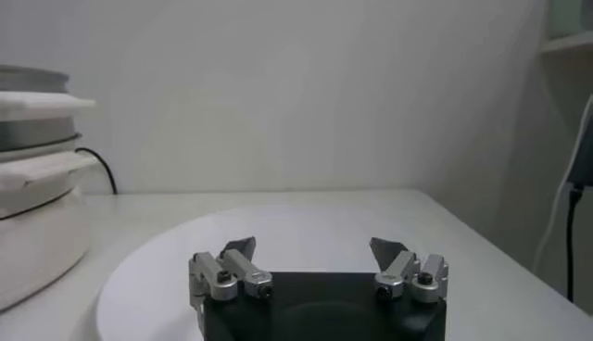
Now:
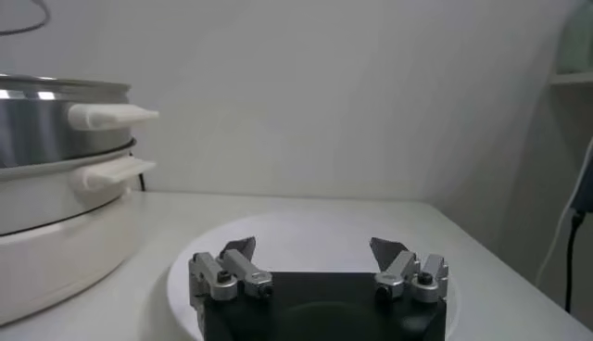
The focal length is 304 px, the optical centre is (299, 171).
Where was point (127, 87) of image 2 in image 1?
[62, 76]
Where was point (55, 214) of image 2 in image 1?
out of view
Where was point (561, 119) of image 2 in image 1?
[554, 89]
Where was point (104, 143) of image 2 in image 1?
[27, 137]
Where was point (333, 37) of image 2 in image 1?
[302, 15]
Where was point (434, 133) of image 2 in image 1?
[418, 113]
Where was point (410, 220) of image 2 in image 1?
[396, 207]
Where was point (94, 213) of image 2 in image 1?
[20, 217]
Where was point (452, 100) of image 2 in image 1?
[436, 76]
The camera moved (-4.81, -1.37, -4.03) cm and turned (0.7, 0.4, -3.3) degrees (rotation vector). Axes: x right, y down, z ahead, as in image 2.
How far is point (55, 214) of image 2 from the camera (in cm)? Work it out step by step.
Match in image 1: out of view, so can't triangulate
Depth: about 28.7 cm
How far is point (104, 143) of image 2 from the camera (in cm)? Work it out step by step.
Match in image 1: (27, 137)
Lens distortion: small
With the camera's turn undone = (27, 137) rotated by (-0.7, -0.4, 3.3) degrees = (26, 125)
Parallax in x = 26 - 104 = -78 px
Pixels from centre = 26 - 299 = -273 px
Depth = (focal length * move right - pixels from centre * move ahead) / parallax = (304 * (-4.81) - (-273) * (-4.03)) / (-78) = (-1462.24 - 1100.19) / (-78) = -2562.43 / (-78) = 32.9 cm
